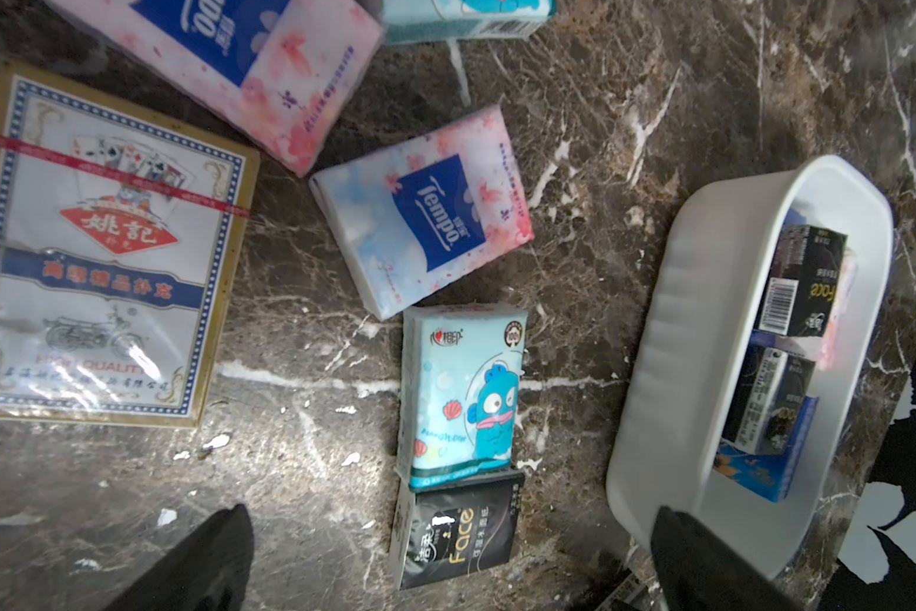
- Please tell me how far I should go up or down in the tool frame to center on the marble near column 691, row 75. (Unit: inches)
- Move 3.8 inches up.
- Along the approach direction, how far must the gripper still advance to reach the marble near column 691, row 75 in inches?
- Close to 8.2 inches.
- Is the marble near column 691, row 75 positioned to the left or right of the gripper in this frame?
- I'm going with right.
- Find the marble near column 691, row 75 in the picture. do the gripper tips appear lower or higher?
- The gripper tips are lower in the picture.
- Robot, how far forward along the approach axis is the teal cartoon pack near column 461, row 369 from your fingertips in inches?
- Something like 2.8 inches.
